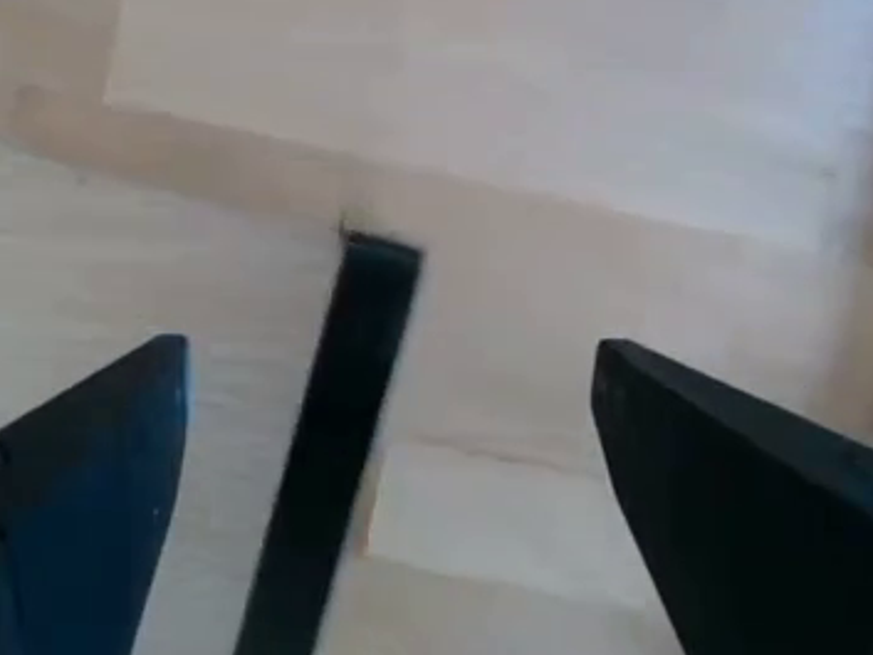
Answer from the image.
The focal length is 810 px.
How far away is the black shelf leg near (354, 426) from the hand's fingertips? 7.4 inches
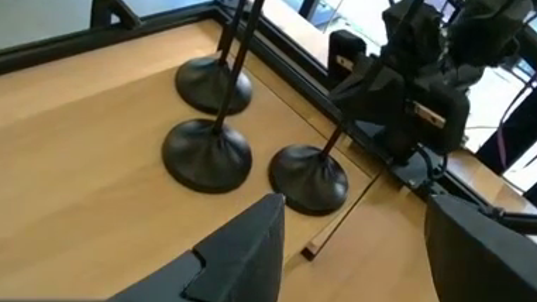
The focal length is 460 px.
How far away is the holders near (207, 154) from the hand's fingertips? 9.5 inches
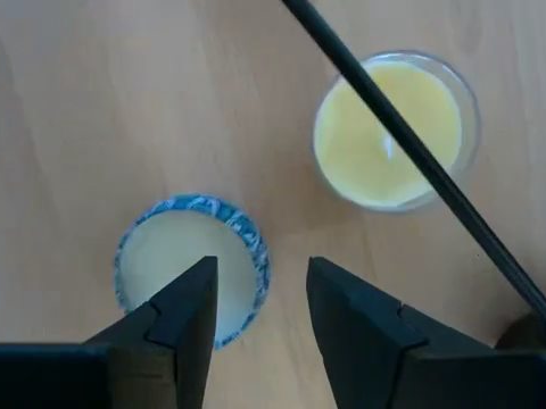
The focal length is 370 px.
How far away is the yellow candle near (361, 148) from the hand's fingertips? 2.0 inches
